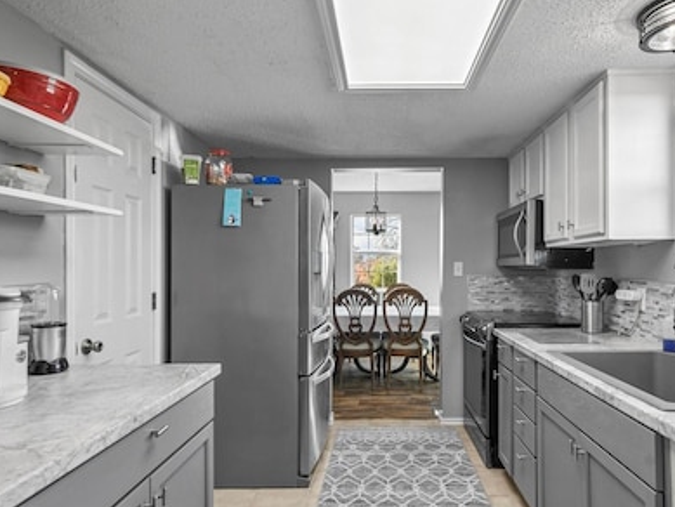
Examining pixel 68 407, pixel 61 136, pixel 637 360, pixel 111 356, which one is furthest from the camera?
pixel 111 356

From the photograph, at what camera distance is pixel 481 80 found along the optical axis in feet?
7.81

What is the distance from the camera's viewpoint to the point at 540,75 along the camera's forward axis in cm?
230

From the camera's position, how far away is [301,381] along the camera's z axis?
283 centimetres

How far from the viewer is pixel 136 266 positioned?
266 cm

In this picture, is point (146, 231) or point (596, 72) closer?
point (596, 72)

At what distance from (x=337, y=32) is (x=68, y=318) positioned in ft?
5.11

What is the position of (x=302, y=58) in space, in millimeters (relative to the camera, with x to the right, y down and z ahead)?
(-138, -841, 2209)

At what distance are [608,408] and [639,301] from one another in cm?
130

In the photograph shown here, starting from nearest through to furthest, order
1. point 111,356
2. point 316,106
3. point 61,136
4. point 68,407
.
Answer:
1. point 68,407
2. point 61,136
3. point 111,356
4. point 316,106

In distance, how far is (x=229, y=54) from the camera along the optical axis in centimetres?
220

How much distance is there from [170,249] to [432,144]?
6.41 feet

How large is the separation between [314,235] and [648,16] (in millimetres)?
1920

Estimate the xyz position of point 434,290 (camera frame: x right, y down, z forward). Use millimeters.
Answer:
(1468, 566, 7157)

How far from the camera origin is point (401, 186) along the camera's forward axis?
6.90m

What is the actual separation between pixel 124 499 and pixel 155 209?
6.37 feet

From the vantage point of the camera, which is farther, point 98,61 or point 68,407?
point 98,61

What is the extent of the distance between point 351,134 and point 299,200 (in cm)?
77

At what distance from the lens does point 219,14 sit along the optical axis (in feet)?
6.14

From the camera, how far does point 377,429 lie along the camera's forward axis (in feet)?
12.0

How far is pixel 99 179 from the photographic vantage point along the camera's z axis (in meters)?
2.33

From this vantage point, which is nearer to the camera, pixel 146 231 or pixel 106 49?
pixel 106 49

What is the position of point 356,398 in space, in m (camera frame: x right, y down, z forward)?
(0.20, 1.38, 4.56)
